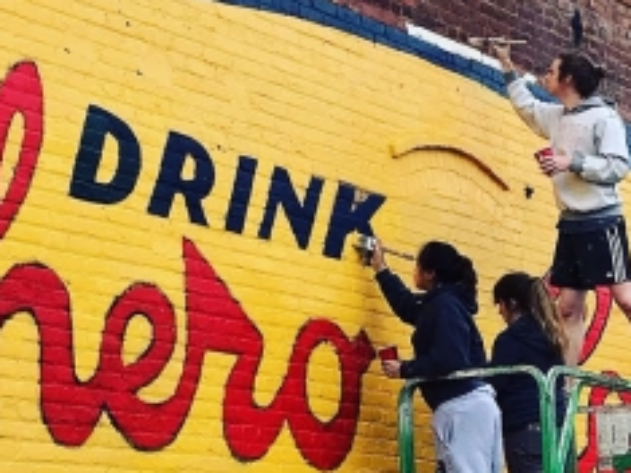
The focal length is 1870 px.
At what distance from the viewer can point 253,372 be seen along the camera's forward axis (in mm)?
7934

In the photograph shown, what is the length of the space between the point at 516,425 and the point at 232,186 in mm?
1600

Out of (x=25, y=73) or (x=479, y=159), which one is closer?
(x=25, y=73)

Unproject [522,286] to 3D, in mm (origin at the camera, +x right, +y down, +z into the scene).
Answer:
(912, 220, 8305)

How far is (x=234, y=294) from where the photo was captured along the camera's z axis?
26.0 feet

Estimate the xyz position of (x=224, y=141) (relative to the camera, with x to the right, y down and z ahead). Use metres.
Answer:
(-0.39, -0.41, 8.01)

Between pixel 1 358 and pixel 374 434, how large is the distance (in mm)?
2306

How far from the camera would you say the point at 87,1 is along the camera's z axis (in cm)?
748

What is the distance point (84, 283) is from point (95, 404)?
469mm

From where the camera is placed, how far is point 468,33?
988cm

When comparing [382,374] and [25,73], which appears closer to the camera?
[25,73]

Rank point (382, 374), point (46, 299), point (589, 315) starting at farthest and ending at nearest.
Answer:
point (589, 315) → point (382, 374) → point (46, 299)

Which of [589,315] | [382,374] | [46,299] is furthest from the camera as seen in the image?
[589,315]

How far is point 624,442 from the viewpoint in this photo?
8451 millimetres

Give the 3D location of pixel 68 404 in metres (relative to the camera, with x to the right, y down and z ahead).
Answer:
(-0.93, 0.63, 7.03)

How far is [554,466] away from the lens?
24.5 ft

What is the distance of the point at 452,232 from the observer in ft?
30.8

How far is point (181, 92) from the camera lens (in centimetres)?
783

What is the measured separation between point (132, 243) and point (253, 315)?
805 millimetres

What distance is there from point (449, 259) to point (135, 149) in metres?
1.53

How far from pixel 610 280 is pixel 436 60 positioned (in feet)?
5.10

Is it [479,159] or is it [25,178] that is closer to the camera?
[25,178]

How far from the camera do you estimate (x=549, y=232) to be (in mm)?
10157
